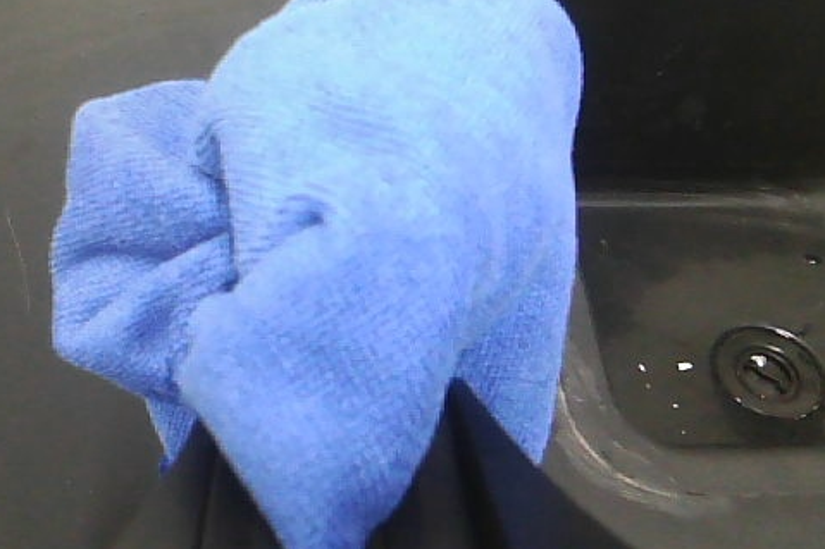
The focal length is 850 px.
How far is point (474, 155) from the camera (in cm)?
11.3
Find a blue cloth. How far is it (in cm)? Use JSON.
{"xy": [312, 234], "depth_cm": 9.9}
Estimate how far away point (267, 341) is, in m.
0.10
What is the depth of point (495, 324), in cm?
12.3
